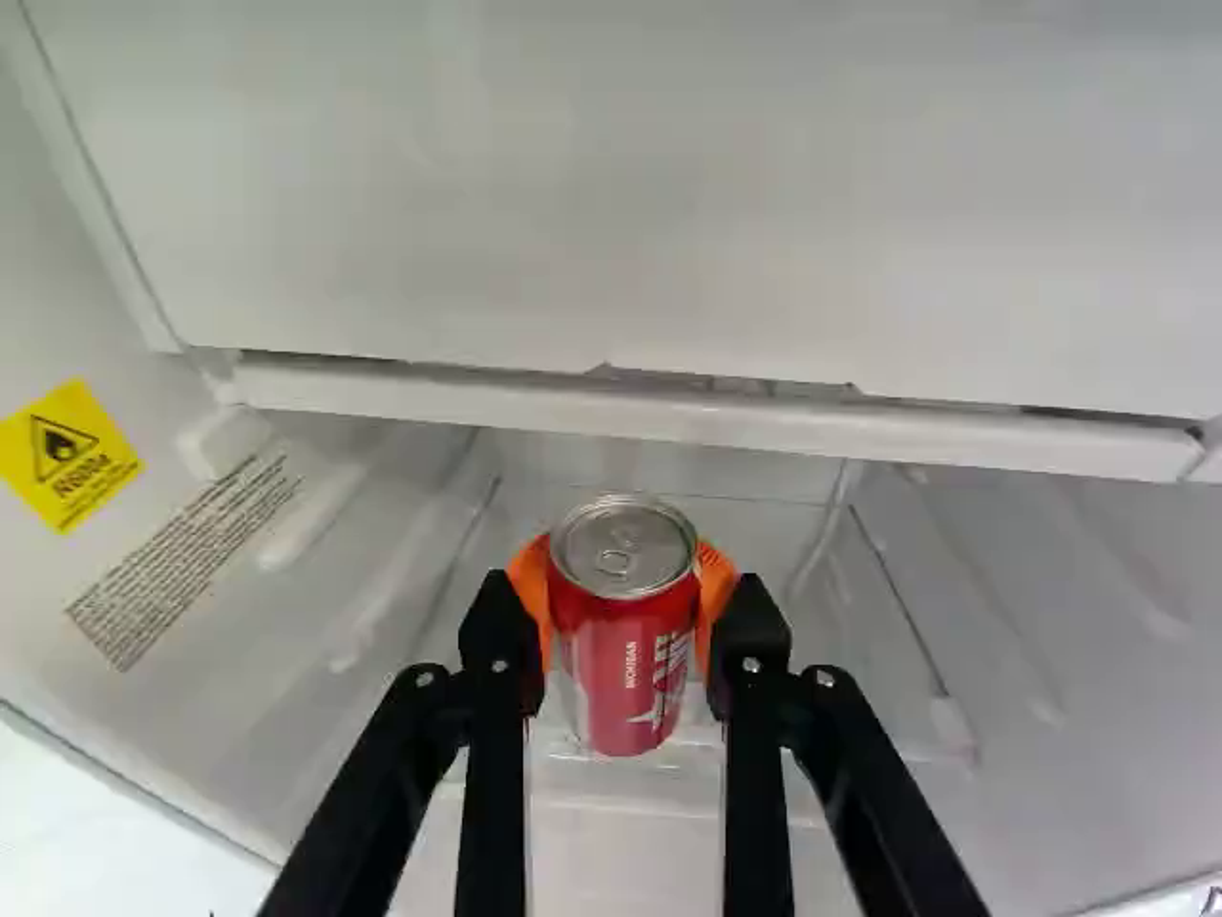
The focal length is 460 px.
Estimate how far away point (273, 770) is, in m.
0.20
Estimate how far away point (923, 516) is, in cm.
36.7
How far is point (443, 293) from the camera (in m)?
0.12
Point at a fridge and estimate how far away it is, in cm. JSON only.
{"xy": [379, 285], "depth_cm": 12.1}
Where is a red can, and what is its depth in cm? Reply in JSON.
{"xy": [621, 572], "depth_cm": 16.6}
